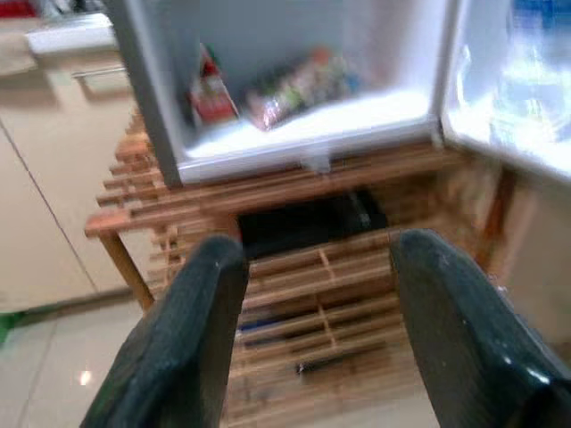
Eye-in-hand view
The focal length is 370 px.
With the point at (488, 224) as zero, what's the depth of the point at (43, 203)? Answer: 30.6 cm.
Which of these two is further from the camera: the point at (62, 105), the point at (403, 45)? Answer: The point at (62, 105).
Given the point at (364, 93) and the point at (228, 356), return the one farther from the camera. Answer: The point at (364, 93).
Let me check the distance from the point at (62, 105) to the point at (228, 356). Answer: 89.6 cm.
From the camera, how far is the point at (16, 144)? Answer: 81.8 cm.
